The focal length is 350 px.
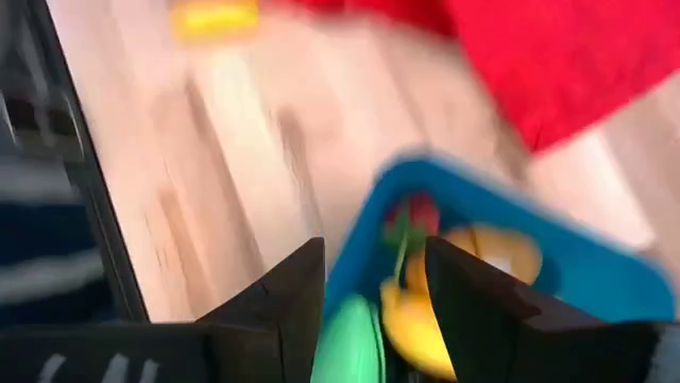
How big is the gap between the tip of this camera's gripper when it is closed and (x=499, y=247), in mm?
95

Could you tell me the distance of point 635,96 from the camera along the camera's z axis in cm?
19.4

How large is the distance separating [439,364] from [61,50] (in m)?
0.347

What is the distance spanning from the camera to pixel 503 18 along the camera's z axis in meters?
0.205

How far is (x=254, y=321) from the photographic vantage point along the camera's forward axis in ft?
0.188

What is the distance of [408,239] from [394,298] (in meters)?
0.036

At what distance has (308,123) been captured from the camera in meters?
0.226

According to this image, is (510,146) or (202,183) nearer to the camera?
(510,146)

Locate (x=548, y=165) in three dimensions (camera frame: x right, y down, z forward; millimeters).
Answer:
(119, -16, 201)

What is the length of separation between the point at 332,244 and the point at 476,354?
5.95 inches

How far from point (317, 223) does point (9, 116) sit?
19.9 cm

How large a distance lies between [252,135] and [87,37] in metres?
0.161

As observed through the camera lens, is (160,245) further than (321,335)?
Yes

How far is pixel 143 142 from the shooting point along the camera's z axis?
24.8cm

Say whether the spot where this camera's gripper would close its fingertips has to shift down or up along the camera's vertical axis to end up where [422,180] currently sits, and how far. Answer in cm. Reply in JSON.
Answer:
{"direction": "up", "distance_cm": 2.5}

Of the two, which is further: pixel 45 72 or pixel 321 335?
pixel 45 72

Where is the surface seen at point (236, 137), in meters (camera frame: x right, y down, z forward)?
(-0.076, -0.037, 0.235)

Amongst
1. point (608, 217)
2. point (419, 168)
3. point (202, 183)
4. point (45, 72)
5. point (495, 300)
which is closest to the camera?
point (495, 300)

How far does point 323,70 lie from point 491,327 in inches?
7.79

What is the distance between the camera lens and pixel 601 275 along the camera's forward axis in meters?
0.167

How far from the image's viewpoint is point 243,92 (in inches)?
9.29

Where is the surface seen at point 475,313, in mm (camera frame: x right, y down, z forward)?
(27, 25, 72)

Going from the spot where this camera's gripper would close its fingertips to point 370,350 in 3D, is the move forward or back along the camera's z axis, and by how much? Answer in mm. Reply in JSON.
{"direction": "forward", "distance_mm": 68}

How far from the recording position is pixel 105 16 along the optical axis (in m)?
0.260

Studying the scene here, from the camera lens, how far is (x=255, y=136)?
0.762ft

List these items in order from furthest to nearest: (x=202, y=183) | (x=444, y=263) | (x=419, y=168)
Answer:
(x=202, y=183) > (x=419, y=168) > (x=444, y=263)

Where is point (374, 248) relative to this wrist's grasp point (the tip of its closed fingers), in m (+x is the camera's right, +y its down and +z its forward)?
(0.006, 0.016, 0.102)
